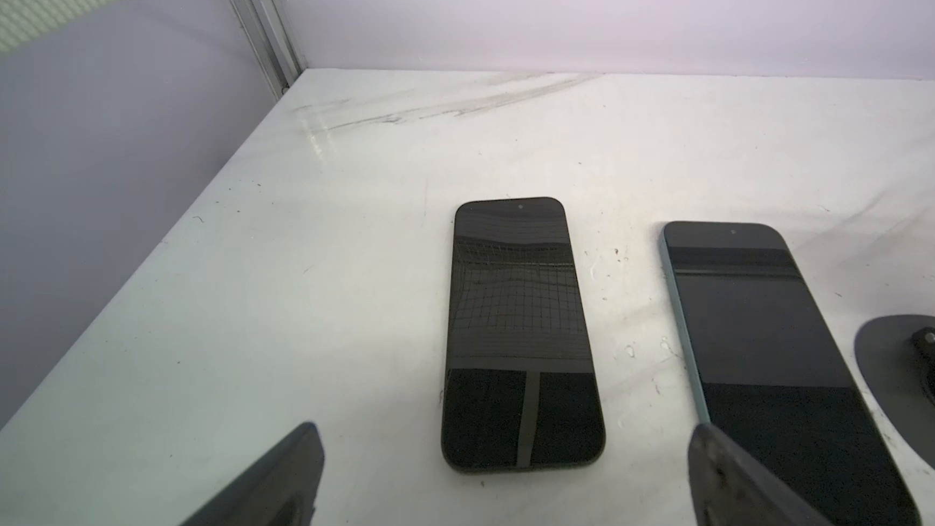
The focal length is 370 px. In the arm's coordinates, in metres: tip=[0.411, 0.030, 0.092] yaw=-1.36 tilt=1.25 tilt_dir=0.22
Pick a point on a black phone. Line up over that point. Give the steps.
Black phone: at (523, 417)
Going straight down, the gripper lands at: (511, 513)
Offset right in the picture ≈ 0.006 m
Offset up in the picture ≈ 0.032 m
Picture right, in the arm's axes = (cos(yaw), sin(yaw)) = (cos(-1.36), sin(-1.36)) = (0.209, -0.978)
Picture up, in the arm's axes = (-sin(yaw), cos(yaw)) = (0.978, 0.209)
Move = offset right × picture right + offset up × picture up = 0.006 × (0.209, -0.978) + 0.032 × (0.978, 0.209) = (0.033, 0.001) m
Target = tip + move = (0.411, 0.030) + (0.033, 0.001) = (0.444, 0.031) m
Length of the move = √(0.033² + 0.001²) = 0.033 m
Lined up already (within 0.02 m)? 0.033 ≥ 0.02, so no
